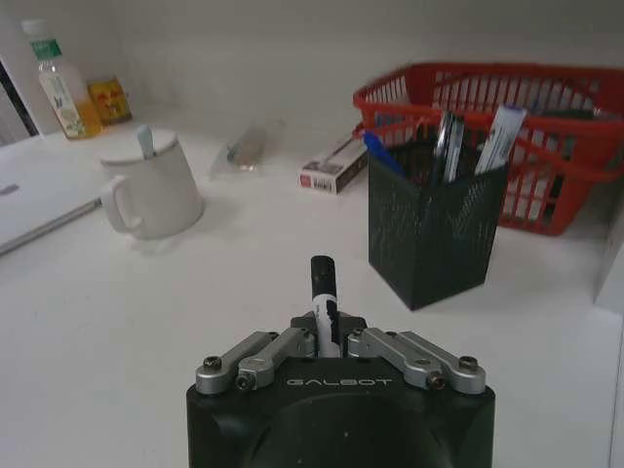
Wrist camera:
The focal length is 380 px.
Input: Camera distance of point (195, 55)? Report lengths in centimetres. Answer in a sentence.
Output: The camera sees point (195, 55) at a depth of 73.9 centimetres.
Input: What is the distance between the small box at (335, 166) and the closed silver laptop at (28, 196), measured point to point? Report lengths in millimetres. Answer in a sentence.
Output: The small box at (335, 166) and the closed silver laptop at (28, 196) sit about 425 millimetres from each other.
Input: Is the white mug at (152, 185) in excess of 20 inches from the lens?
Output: no
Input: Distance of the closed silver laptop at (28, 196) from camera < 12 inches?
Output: no
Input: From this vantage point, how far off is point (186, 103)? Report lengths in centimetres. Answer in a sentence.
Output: In this image, the depth of point (186, 103) is roughly 83.3 centimetres.
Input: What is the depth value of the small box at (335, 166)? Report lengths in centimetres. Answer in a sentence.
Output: Along the camera's viewing axis, the small box at (335, 166) is 47.6 centimetres out.
